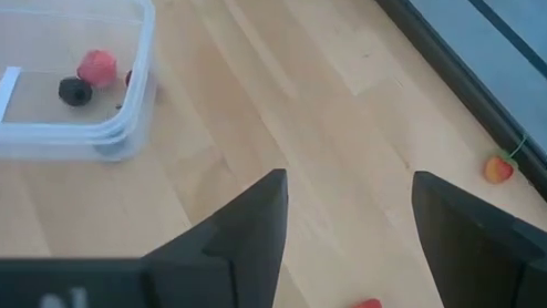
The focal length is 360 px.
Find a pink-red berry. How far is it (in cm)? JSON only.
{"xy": [97, 66], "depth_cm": 30.3}
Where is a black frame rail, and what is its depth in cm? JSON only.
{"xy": [482, 94], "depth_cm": 36.0}
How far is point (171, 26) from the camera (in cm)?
35.6
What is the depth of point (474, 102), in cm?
36.2
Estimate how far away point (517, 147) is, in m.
0.34
